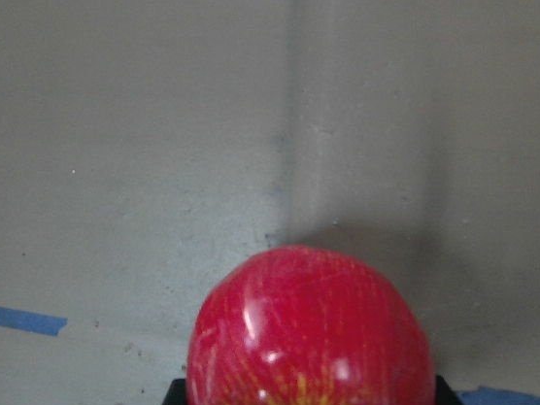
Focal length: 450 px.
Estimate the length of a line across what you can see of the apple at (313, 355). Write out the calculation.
Physical size ≈ 6.9 cm
Edges: (188, 355), (430, 355)
Size in the image = 430 − 188 = 242 px
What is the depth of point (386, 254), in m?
0.168
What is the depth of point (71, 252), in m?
0.210
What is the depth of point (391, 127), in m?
0.162
